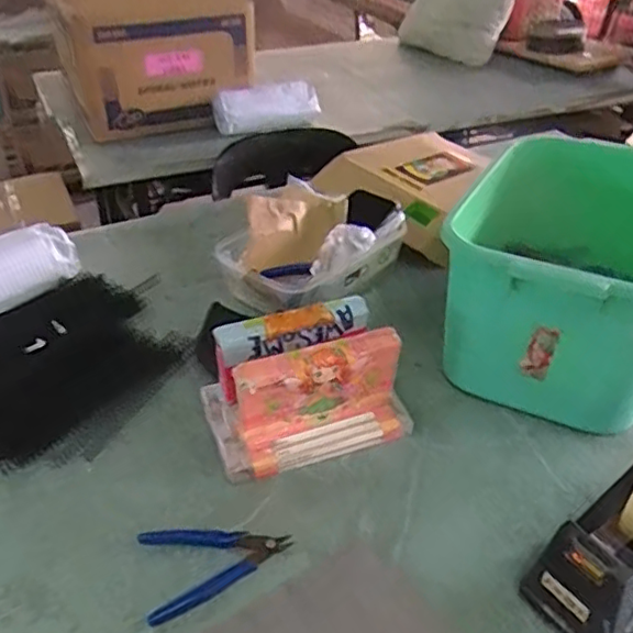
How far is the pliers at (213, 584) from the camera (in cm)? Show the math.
Edge pixels: (147, 624), (290, 536)
True span parallel to the image plane ~ 13.8 cm
Span in pixels = sqrt((290 - 147)**2 + (624 - 536)**2) = 168 px
Focal length ~ 660 px
Depth = focal length * true span / span in pixels = 660 * 13.8 / 168 = 54.2 cm
